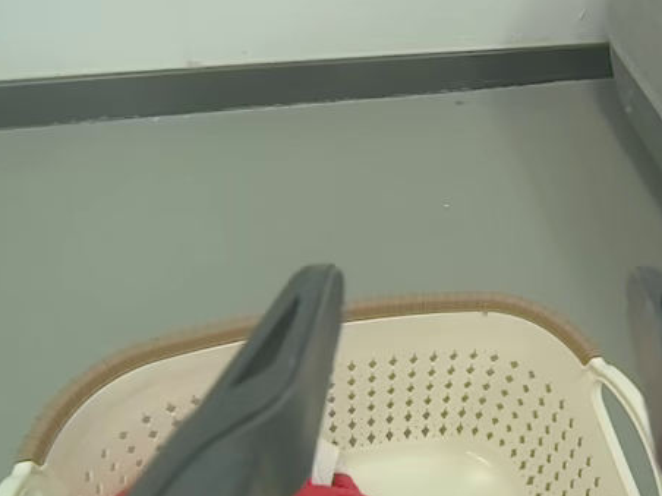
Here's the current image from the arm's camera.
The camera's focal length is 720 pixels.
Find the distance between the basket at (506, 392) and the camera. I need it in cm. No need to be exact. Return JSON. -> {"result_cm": 45}
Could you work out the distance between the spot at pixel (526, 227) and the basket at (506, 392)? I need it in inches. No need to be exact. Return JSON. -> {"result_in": 9}
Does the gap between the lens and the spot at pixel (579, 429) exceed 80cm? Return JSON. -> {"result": false}
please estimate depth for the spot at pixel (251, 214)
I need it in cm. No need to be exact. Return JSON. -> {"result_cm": 66}
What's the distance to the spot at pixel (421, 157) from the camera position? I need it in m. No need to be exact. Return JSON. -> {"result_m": 0.71}
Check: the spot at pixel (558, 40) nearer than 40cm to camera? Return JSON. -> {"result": false}
